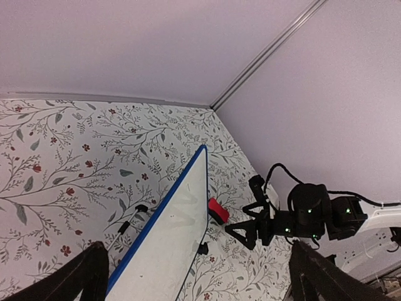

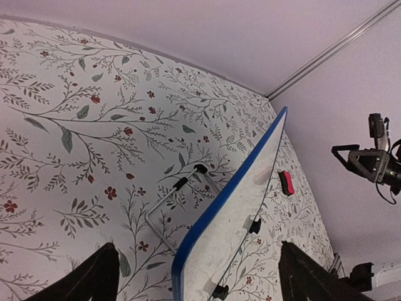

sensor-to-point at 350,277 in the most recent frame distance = 44.9 cm
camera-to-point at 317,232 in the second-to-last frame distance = 35.1 cm
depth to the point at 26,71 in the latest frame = 23.2 cm
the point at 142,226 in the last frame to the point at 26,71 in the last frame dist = 28.4 cm
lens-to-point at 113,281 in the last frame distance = 8.3 cm
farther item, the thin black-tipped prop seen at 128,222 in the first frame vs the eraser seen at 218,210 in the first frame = The eraser
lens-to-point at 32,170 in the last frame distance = 19.4 cm
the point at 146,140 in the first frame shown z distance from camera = 52.9 cm
